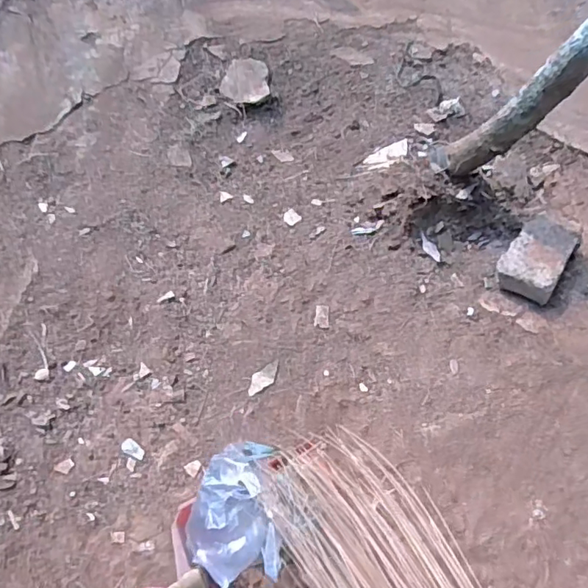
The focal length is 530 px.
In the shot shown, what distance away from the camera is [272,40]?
1.517 metres

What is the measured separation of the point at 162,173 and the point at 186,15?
558 millimetres

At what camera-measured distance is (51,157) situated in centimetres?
127.0

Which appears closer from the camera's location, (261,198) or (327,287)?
(327,287)

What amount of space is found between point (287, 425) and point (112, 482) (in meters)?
0.335

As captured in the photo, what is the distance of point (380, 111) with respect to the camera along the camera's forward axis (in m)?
1.453

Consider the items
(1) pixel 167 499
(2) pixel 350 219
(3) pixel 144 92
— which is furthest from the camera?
(3) pixel 144 92

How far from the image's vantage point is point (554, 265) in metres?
1.095

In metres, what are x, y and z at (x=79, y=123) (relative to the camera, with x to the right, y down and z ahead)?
(-0.531, -0.422, 1.313)

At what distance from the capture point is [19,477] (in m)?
0.972

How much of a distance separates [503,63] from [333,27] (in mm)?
505

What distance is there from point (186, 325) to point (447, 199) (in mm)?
652

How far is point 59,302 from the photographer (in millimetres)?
1120

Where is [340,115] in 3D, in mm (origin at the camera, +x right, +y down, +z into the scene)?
(129, -491, 1464)

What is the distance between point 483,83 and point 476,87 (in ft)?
0.102

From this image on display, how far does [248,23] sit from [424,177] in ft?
2.480

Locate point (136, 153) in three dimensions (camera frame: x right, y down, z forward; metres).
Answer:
(-0.385, -0.344, 1.299)

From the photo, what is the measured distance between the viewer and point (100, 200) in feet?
4.032

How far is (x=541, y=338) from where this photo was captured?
1.102 meters

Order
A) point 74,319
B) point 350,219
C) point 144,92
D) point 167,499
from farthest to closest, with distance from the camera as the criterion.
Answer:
point 144,92, point 350,219, point 74,319, point 167,499

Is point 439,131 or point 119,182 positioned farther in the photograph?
point 439,131

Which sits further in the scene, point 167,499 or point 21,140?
point 21,140

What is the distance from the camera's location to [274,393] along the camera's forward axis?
3.440 feet
